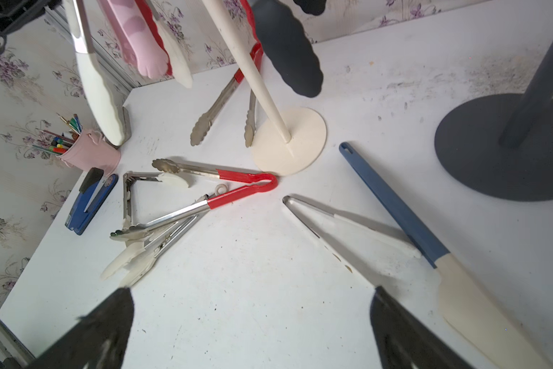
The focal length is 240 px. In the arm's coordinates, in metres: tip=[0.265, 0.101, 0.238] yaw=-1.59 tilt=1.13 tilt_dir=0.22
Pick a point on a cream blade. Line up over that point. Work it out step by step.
Cream blade: pixel (484, 305)
Going straight down, the gripper lands at: (341, 333)
Error right in the image ≈ 0.124 m
Error up in the image ≈ 0.014 m
Image right, in the arm's axes = (cos(yaw), sin(yaw)) = (cos(-1.59), sin(-1.59)) = (-0.019, -1.000)
Image up, in the arm's axes = (-sin(yaw), cos(yaw)) = (1.000, -0.019)
Move = error right × image right + error up × image up = 0.124 × (-0.019, -1.000) + 0.014 × (1.000, -0.019) = (0.012, -0.124) m
Target = tip + move = (0.265, 0.101) + (0.012, -0.124) = (0.277, -0.023) m
Length of the move = √(0.012² + (-0.124)²) = 0.125 m
Lined up to begin with (within 0.02 m)? 0.125 ≥ 0.02, so no
